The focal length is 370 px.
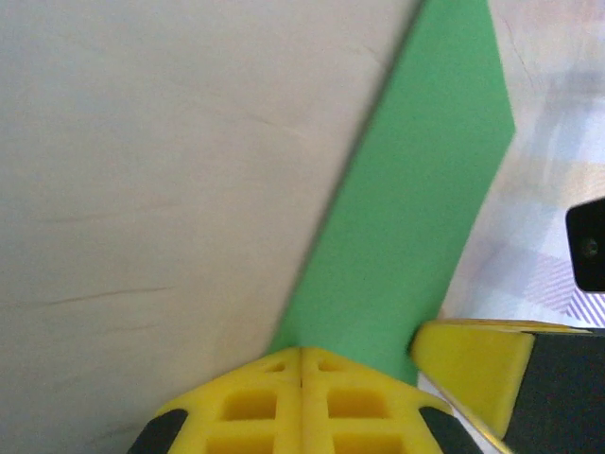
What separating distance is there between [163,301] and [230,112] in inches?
1.34

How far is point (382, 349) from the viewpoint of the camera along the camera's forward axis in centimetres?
12.9

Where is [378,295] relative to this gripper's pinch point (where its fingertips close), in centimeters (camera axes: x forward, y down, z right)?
(2.4, -1.4, 2.5)

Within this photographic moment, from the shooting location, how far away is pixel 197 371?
2.85 inches

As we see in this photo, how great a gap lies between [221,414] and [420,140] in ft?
0.289

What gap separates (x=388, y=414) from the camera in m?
0.065

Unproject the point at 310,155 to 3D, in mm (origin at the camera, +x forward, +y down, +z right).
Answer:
(78, -15, 3)

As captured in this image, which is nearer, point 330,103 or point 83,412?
point 83,412

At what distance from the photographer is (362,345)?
0.385 feet

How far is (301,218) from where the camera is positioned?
8.2cm

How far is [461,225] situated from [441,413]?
104mm

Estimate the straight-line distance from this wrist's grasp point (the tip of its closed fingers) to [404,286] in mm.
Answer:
52

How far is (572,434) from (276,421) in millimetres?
117

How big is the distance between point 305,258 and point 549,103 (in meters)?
0.185

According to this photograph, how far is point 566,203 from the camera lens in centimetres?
31.1

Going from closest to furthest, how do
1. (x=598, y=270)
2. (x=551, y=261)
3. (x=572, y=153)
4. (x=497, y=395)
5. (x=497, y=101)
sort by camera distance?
(x=497, y=395) < (x=497, y=101) < (x=598, y=270) < (x=572, y=153) < (x=551, y=261)

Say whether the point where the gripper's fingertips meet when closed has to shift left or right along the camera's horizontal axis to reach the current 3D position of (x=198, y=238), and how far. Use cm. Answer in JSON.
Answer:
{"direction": "left", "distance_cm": 1.8}

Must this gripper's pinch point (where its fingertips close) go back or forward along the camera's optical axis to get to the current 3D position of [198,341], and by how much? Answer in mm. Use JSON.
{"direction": "back", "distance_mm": 22}

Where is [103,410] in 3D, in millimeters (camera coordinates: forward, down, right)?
(60, 30, -32)

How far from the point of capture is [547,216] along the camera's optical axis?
0.267m

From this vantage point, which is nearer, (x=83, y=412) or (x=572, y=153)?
(x=83, y=412)

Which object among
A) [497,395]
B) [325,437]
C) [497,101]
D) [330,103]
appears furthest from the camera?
[497,101]

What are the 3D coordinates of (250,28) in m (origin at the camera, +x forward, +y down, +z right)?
(0.061, -0.033, -0.008)

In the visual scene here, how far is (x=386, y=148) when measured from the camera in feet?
0.320

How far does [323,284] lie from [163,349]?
0.043 meters

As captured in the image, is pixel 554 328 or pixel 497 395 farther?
pixel 554 328

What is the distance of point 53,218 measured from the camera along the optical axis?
0.048 metres
